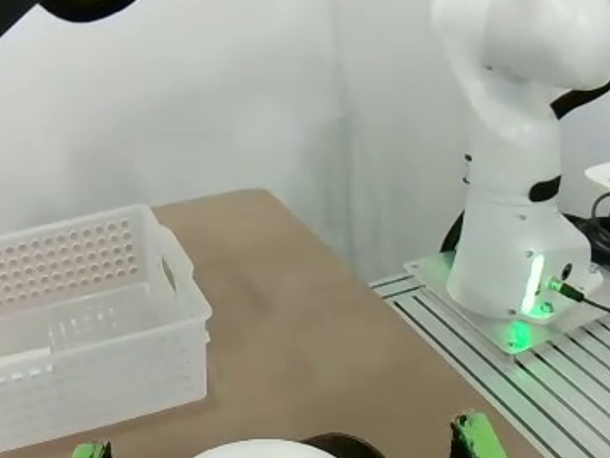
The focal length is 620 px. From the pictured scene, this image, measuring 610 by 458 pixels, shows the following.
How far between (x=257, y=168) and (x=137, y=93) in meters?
0.326

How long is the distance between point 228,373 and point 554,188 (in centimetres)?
47.6

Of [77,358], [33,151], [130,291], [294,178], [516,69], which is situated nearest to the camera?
[77,358]

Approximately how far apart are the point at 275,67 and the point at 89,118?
42.3 cm

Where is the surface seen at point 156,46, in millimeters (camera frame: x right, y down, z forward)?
(-301, -379, 1218)

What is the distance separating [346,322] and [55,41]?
0.939 metres

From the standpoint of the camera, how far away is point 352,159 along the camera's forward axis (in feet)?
4.903

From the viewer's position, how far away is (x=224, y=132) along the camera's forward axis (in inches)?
53.02

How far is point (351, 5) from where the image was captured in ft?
4.451

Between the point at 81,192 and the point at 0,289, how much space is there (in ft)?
2.579

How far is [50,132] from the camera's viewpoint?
1.181 m

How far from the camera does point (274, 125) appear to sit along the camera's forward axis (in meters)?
1.389

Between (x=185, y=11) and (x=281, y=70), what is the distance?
0.256 metres

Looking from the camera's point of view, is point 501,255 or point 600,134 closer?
point 501,255

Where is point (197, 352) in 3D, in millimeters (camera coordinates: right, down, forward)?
(-68, 78, 382)

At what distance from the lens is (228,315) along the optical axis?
0.492m

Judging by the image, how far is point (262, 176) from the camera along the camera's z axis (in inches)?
55.79

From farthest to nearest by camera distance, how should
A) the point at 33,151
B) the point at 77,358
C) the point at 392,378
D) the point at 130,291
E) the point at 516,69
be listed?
the point at 33,151 → the point at 516,69 → the point at 130,291 → the point at 392,378 → the point at 77,358

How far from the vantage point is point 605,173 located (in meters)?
1.059

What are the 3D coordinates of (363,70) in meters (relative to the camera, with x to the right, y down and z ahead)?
(0.140, -0.373, 1.428)

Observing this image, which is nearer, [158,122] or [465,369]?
[465,369]

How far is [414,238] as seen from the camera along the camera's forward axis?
162.2 cm

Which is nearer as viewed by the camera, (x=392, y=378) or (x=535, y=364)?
(x=392, y=378)
